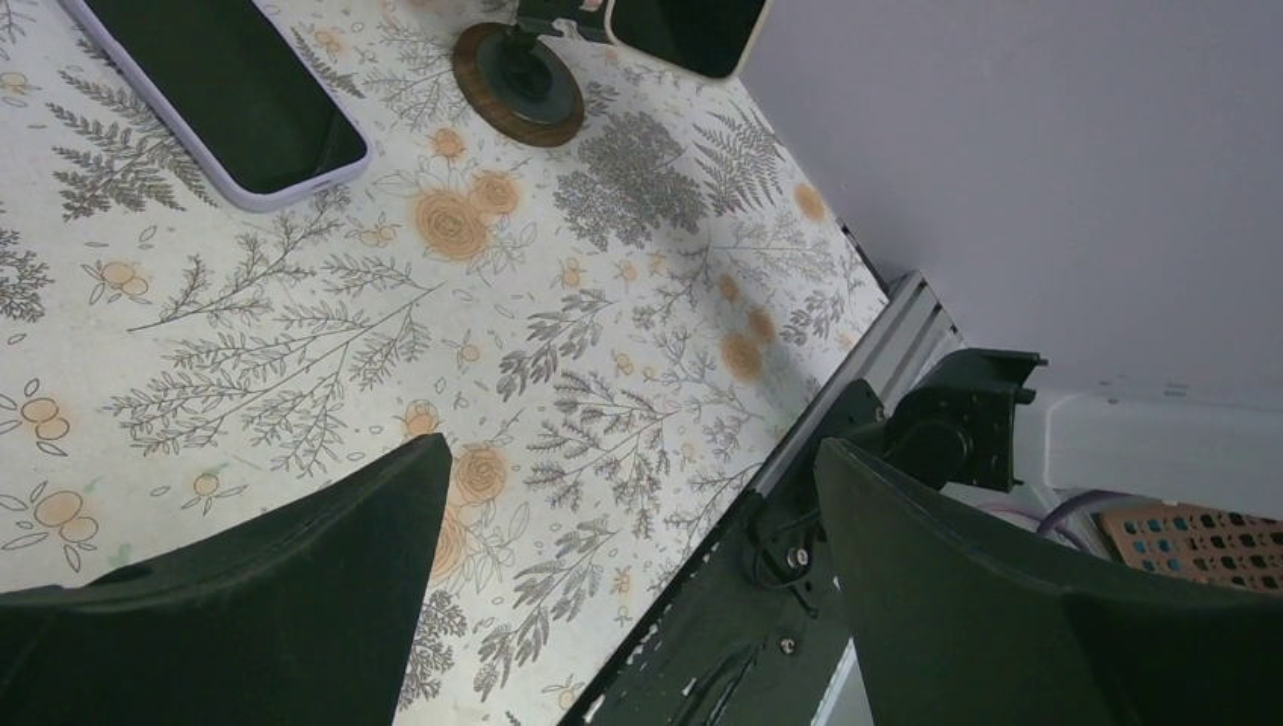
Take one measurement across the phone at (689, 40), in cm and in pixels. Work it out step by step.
True size ≈ 7.1 cm
Edges: (610, 40), (755, 40)
Size in pixels = 755 − 610 = 145 px
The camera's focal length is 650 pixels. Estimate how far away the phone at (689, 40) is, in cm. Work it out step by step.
Depth = focal length × true size ÷ size in pixels = 650 × 7.1 ÷ 145 = 31.8 cm
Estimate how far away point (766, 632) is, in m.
0.391
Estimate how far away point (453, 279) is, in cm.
35.4
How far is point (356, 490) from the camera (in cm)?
10.8
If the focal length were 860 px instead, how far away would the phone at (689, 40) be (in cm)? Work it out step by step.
Depth = focal length × true size ÷ size in pixels = 860 × 7.1 ÷ 145 = 42.1 cm
